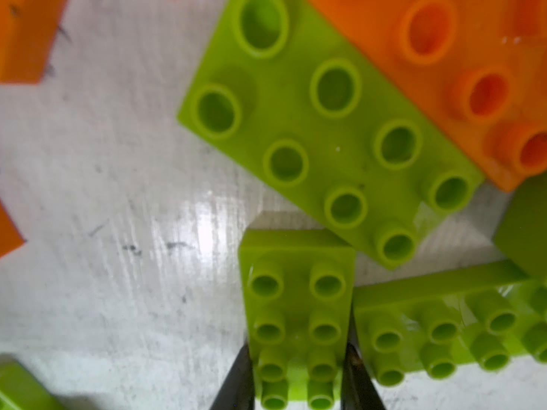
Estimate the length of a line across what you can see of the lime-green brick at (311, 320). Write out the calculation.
Physical span ≈ 3.2 cm
Edges: (247, 320), (349, 320)
Apparent span = 349 - 247 = 102 px
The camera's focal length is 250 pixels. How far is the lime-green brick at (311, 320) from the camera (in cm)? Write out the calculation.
Depth = focal length × physical span / apparent span = 250 × 3.2 / 102 = 7.8 cm
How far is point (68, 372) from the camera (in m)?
0.103
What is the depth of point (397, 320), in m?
0.076
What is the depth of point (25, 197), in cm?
7.4
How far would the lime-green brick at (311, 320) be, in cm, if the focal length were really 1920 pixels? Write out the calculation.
Depth = focal length × physical span / apparent span = 1920 × 3.2 / 102 = 60.2 cm
